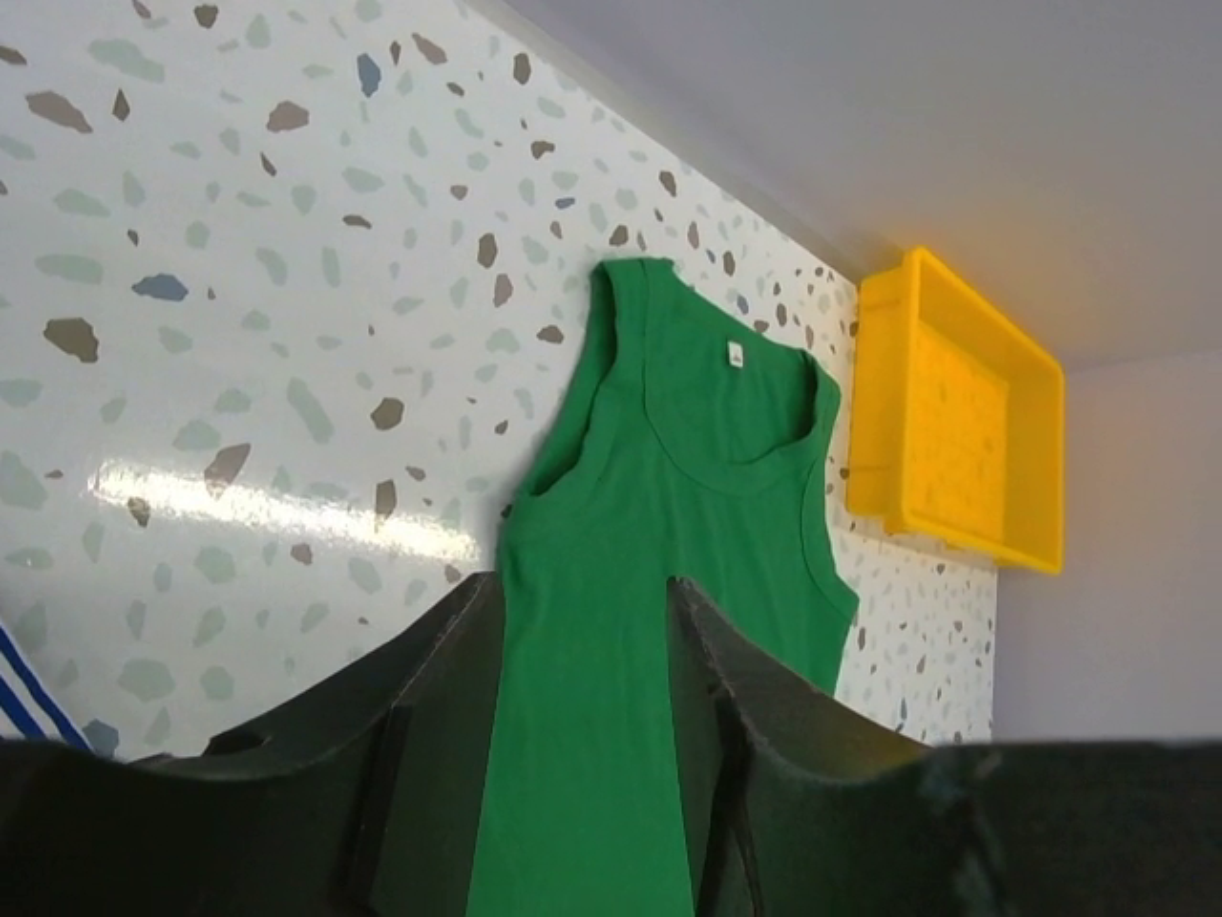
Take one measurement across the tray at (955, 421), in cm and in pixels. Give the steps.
Real size ≈ 25.0 cm
Edge pixels: (953, 549), (968, 286)
Apparent size = √((968 − 953)² + (549 − 286)²) = 263 px
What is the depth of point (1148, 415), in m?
0.840
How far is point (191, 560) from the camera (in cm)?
30.9
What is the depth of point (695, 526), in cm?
51.4
